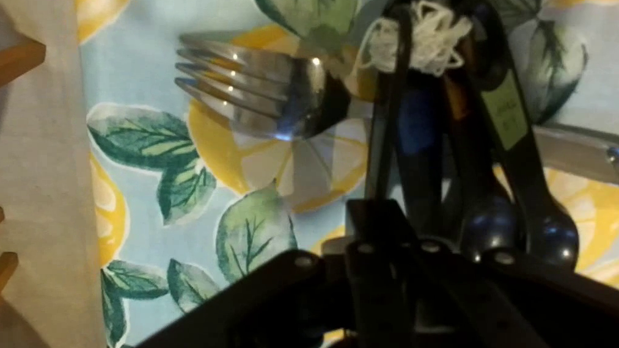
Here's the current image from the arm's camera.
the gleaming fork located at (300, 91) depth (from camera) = 155 mm
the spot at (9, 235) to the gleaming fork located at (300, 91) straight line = 1174 mm
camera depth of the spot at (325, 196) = 191 mm
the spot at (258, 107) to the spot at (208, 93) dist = 20 mm
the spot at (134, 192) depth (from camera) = 184 mm
